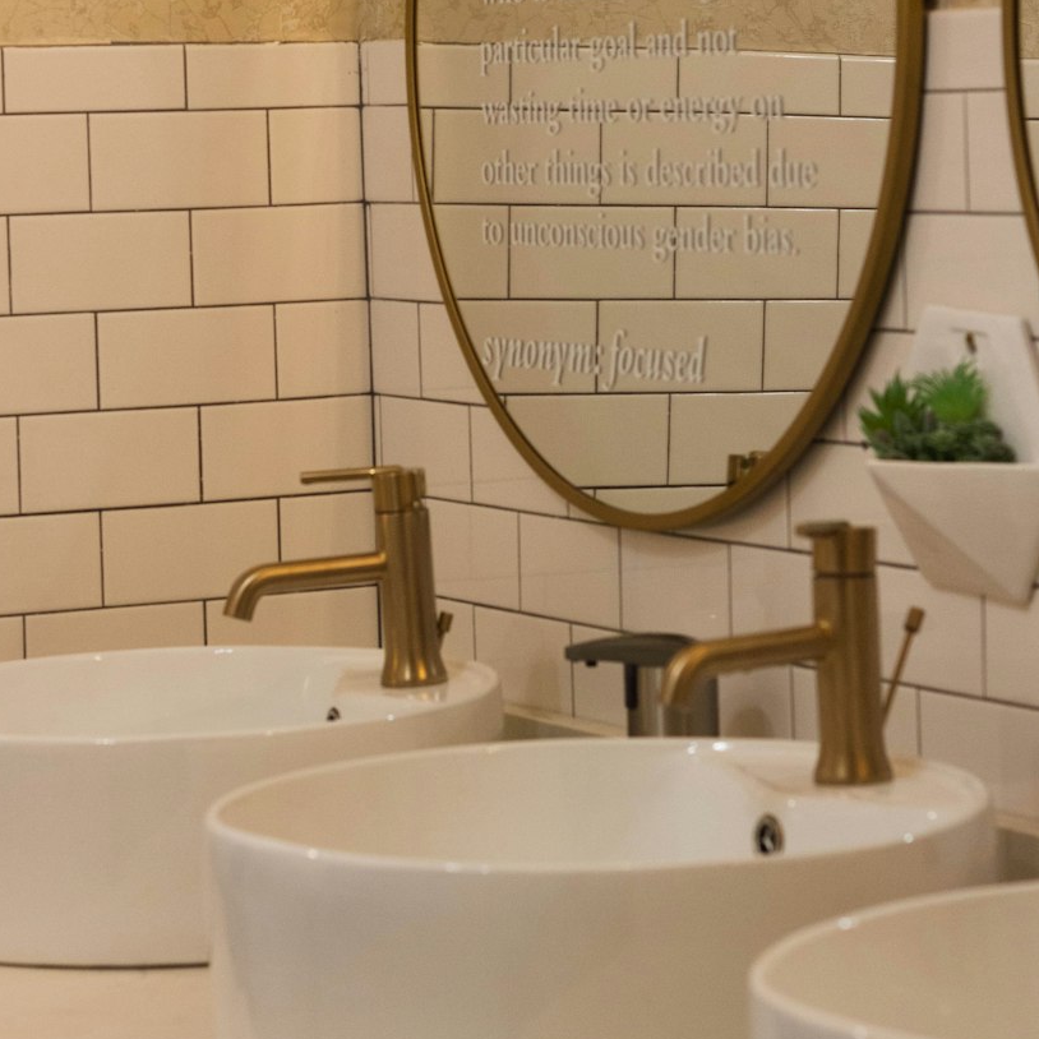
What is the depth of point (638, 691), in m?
2.893
